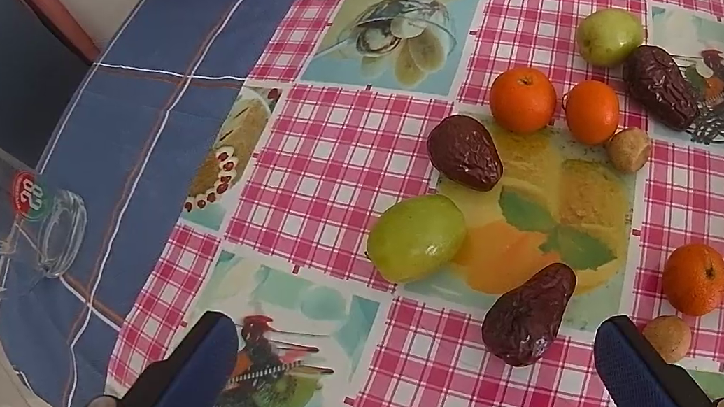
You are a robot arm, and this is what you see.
Before I do anything, I need to know how wide the green fruit at pixel (418, 232) is. I need it in m. Answer: 0.049 m
Give the depth of the tangerine at pixel (523, 96) relative to the camera. I need it in m. Answer: 0.225 m
please estimate depth for the wrinkled date at pixel (523, 320)
I need it in m. Answer: 0.176 m
